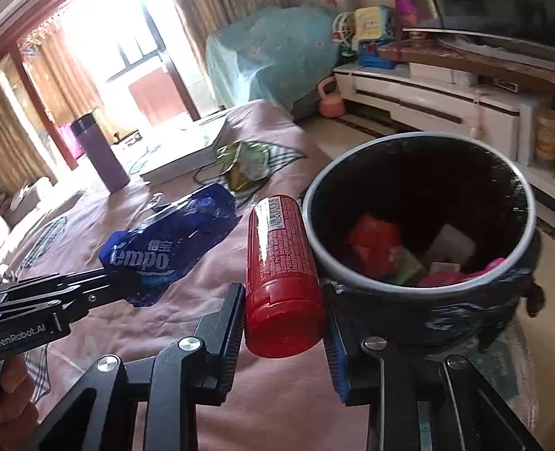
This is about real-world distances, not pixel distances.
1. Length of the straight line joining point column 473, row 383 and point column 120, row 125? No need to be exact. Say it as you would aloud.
four thousand one hundred seventy-four millimetres
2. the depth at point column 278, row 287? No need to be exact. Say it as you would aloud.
ninety-nine millimetres
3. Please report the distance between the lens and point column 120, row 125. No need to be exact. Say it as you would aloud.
three thousand two hundred seventy-one millimetres
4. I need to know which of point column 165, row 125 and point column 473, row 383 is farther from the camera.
point column 165, row 125
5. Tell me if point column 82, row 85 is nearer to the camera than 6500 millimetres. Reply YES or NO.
YES
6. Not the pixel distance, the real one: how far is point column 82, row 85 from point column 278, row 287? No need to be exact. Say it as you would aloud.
four thousand one hundred thirty millimetres
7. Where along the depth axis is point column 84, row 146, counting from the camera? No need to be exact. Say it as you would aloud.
four hundred ninety-six millimetres
